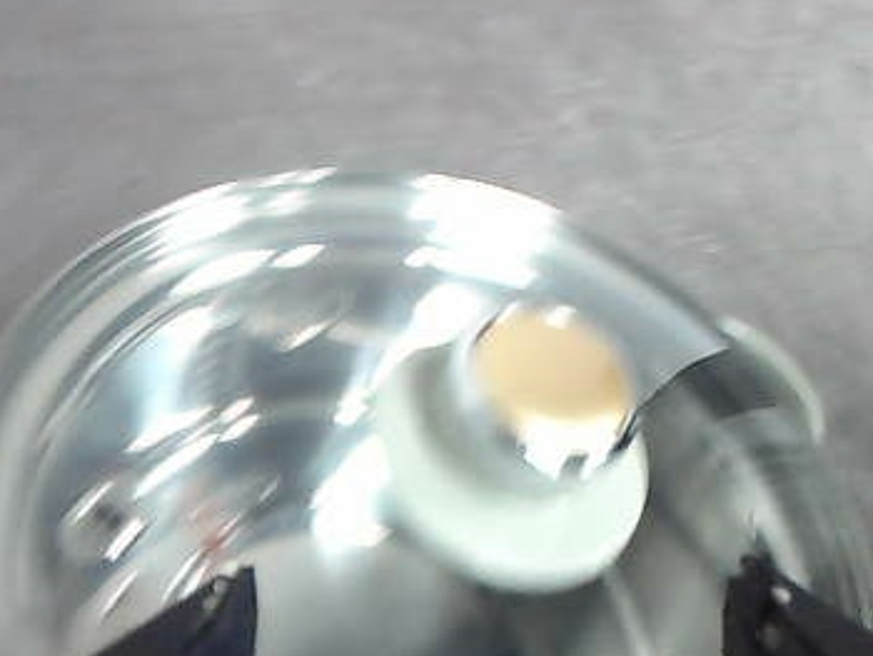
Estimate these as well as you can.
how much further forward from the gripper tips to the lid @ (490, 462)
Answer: 112 millimeters
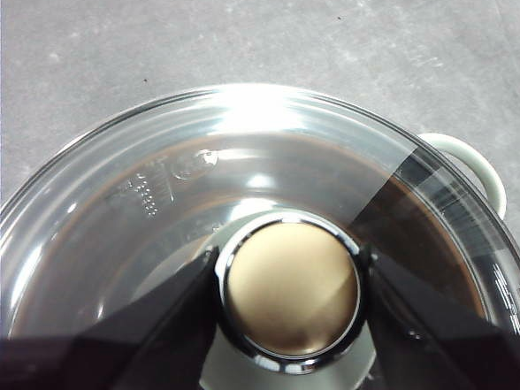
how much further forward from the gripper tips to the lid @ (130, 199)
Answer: 69 millimeters
